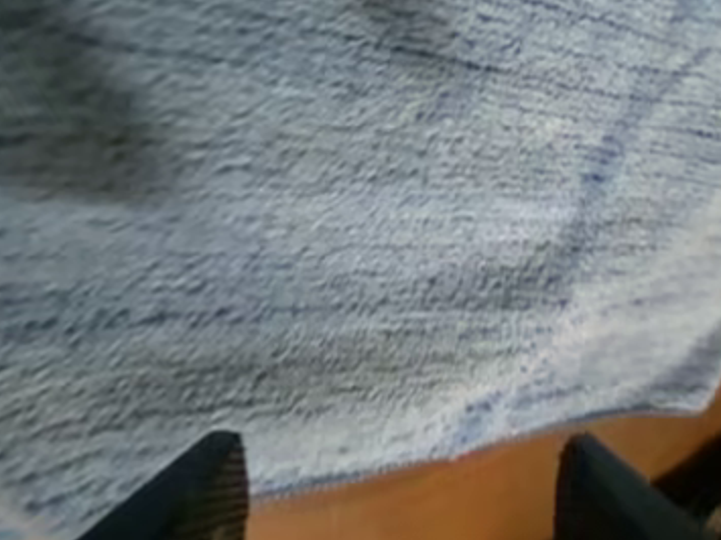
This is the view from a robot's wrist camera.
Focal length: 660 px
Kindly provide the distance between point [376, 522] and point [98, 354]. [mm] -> 135
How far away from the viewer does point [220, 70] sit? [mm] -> 107
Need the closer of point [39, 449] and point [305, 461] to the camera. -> point [39, 449]
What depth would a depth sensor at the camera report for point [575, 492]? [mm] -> 85
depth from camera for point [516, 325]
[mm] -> 196
